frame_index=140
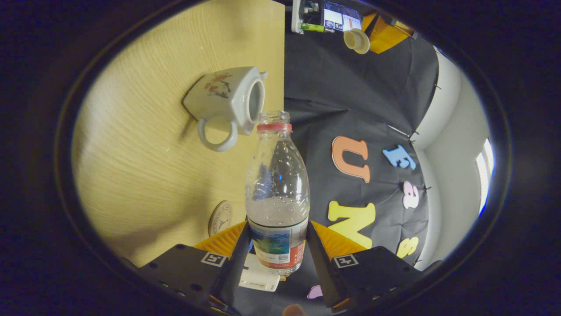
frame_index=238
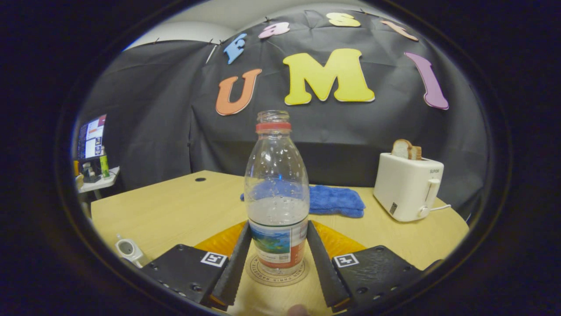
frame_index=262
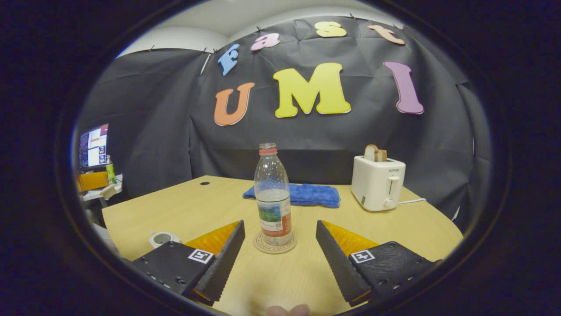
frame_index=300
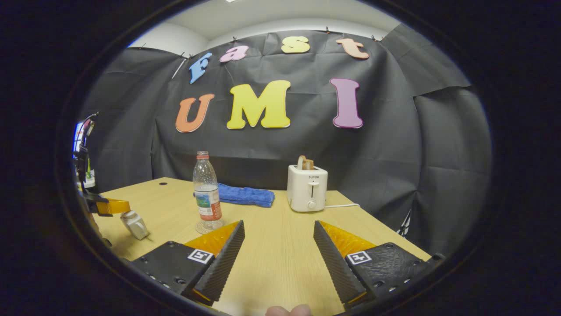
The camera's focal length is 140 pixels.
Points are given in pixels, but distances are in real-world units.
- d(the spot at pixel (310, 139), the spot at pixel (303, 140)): 35 mm
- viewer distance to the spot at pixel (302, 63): 629 mm
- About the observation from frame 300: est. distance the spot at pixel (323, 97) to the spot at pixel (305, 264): 713 mm
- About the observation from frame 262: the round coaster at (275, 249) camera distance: 228 mm
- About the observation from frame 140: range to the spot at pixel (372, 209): 628 mm
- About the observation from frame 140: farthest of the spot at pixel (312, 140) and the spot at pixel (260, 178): the spot at pixel (312, 140)
